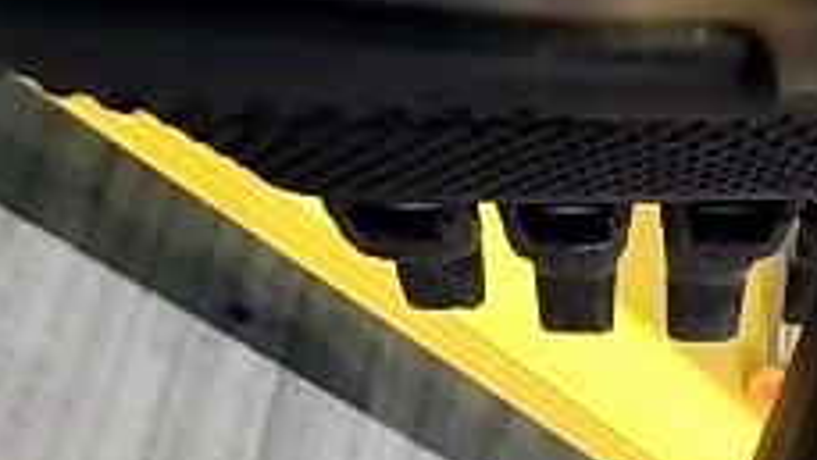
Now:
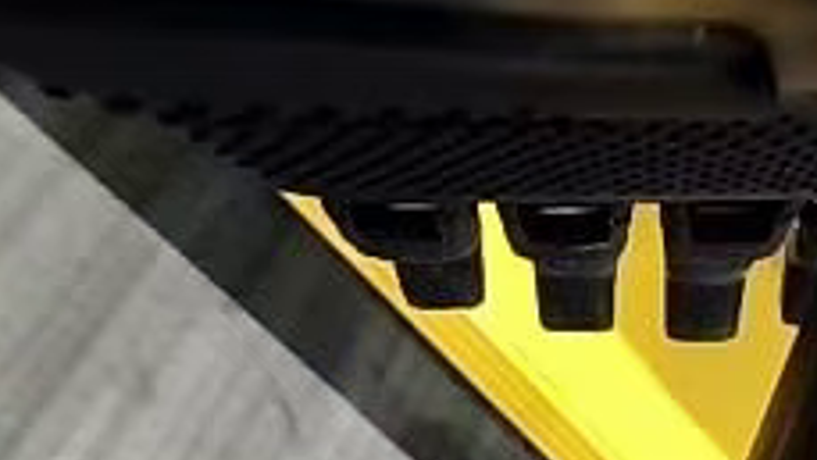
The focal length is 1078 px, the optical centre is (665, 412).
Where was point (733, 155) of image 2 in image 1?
on the gripper
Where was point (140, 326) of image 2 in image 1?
out of view
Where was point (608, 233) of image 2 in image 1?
on the gripper
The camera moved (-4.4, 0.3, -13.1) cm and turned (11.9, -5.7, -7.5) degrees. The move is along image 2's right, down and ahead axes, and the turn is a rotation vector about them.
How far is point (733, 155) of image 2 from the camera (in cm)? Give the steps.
Same point in image 1: it moves with the camera, so can't triangulate
Depth: about 7.9 cm
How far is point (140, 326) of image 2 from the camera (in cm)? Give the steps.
Same point in image 1: out of view, so can't triangulate
Depth: about 71.0 cm
